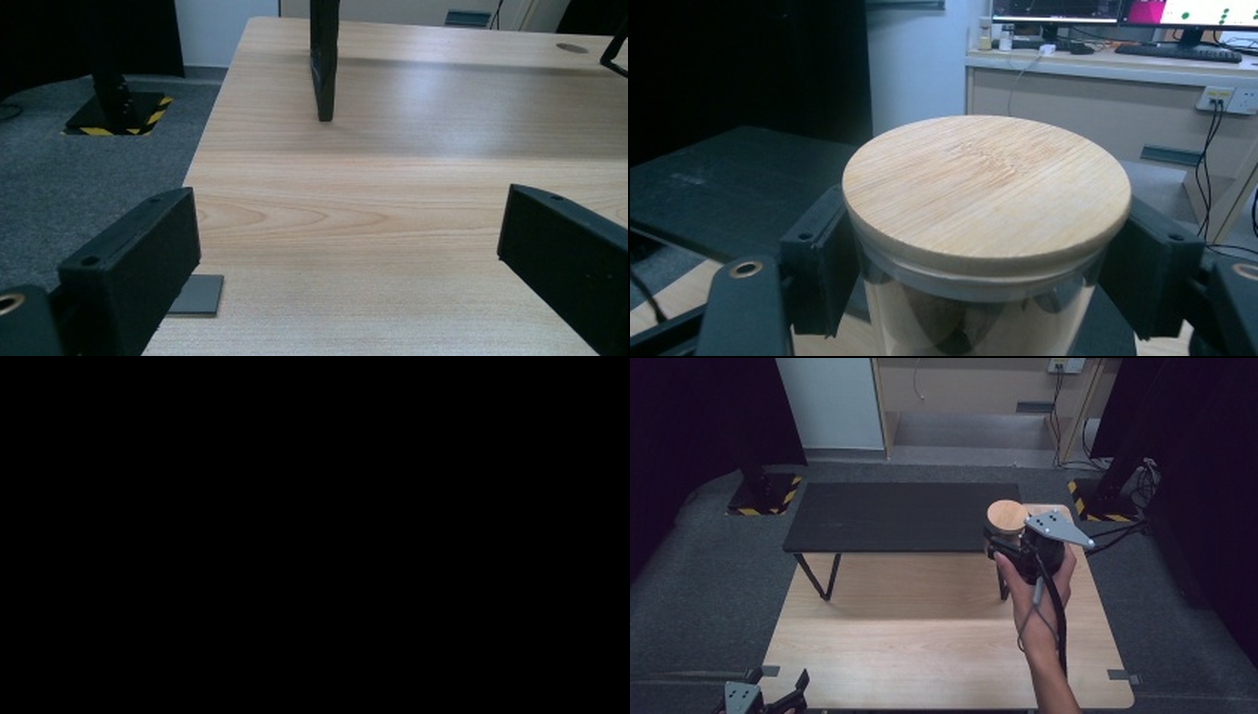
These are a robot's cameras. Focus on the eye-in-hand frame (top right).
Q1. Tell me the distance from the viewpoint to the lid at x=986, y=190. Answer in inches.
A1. 2.6 inches

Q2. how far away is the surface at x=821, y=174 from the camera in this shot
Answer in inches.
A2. 13.5 inches

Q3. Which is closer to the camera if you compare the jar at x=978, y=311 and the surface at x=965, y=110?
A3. The jar at x=978, y=311

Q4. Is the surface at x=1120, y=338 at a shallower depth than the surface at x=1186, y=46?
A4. Yes

